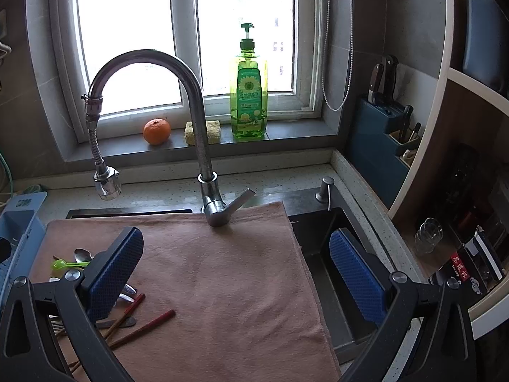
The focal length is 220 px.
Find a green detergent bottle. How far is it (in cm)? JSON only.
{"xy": [249, 77], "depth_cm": 47.2}
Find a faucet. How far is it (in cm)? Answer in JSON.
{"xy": [107, 183], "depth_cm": 34.8}
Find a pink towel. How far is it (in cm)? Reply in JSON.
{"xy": [237, 283], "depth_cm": 30.0}
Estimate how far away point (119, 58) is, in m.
0.254
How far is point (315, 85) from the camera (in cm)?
62.2
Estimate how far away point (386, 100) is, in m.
0.438
